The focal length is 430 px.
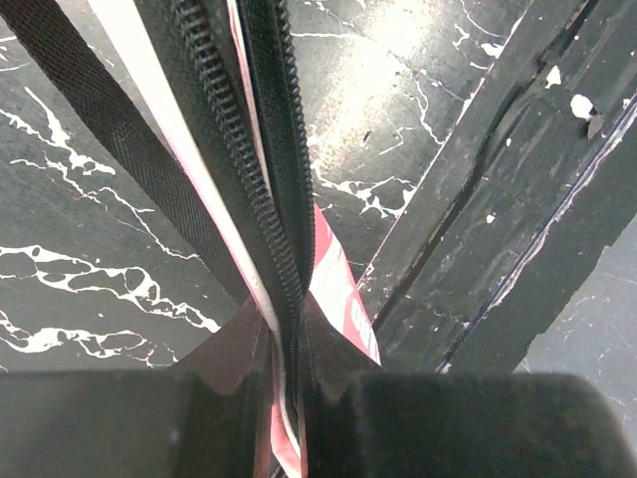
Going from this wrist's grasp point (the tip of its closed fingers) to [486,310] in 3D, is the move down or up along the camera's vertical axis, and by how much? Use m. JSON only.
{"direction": "down", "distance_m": 0.034}

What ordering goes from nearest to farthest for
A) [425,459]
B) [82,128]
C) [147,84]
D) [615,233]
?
[425,459] → [147,84] → [82,128] → [615,233]

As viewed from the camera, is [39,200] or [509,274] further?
[509,274]

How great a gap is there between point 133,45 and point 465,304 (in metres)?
0.307

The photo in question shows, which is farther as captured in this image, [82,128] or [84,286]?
[84,286]

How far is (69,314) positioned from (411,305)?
0.784 feet

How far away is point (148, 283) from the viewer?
278 mm

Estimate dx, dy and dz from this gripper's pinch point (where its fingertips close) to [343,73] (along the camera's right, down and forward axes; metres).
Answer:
(0.027, -0.117, 0.109)

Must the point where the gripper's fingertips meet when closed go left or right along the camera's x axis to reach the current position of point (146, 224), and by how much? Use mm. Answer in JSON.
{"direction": "left", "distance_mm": 97}

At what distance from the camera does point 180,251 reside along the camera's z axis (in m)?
0.275

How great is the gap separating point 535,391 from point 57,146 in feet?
0.909

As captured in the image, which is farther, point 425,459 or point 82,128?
point 82,128

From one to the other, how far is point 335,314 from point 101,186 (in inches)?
6.82

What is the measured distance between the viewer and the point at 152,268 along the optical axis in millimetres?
276

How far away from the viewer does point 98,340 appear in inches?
11.22

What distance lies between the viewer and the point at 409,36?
258mm

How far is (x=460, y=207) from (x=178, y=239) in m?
0.191

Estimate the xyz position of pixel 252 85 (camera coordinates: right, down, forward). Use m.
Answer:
(-0.013, -0.030, 0.084)

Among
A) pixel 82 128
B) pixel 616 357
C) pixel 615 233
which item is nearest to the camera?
pixel 82 128

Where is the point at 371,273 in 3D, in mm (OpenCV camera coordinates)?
(37, 24, 308)

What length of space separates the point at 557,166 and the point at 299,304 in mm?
268

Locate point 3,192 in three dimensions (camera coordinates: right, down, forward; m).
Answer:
(-0.189, -0.028, 0.245)

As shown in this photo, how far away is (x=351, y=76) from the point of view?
0.850 feet

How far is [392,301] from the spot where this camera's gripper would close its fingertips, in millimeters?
185

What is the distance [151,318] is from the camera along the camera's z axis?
0.286 m

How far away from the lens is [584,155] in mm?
304

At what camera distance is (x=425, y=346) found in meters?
0.334
